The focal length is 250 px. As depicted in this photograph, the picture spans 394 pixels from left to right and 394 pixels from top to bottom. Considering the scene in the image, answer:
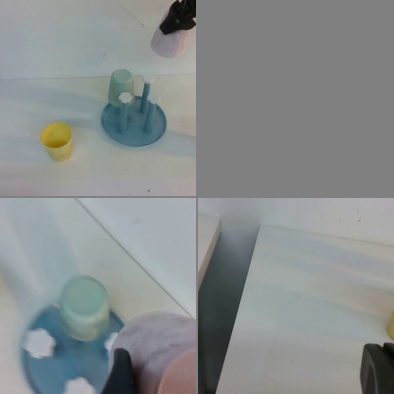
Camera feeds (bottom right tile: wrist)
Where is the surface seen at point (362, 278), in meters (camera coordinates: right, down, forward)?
(0.129, -0.034, 0.487)

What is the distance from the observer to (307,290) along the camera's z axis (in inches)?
16.76

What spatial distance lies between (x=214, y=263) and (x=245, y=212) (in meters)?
0.18

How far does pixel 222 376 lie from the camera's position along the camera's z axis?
0.893 ft

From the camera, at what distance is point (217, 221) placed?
1.935 feet

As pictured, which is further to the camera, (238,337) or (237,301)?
(237,301)

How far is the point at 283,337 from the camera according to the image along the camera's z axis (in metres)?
0.33

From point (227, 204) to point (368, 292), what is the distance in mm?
381

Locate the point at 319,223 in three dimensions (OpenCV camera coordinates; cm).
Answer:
(5.6, -17.4, 60.1)

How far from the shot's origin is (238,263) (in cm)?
68.1

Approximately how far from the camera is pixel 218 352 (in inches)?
35.71

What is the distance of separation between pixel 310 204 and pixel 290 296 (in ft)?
0.90

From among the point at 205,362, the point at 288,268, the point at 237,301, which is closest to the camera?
the point at 288,268

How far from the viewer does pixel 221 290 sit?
74.2 cm

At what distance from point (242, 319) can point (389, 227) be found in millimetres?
437

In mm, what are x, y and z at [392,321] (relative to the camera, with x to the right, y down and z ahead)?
(136, 37, 356)

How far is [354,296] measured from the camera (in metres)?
0.44

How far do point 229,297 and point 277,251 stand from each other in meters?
0.31

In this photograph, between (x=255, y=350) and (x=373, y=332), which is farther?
(x=373, y=332)

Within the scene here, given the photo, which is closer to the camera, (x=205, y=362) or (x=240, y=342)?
(x=240, y=342)

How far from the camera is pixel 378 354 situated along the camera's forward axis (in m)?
0.10

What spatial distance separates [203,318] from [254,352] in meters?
0.57

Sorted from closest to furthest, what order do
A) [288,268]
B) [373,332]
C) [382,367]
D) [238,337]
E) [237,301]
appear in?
[382,367] → [238,337] → [373,332] → [288,268] → [237,301]
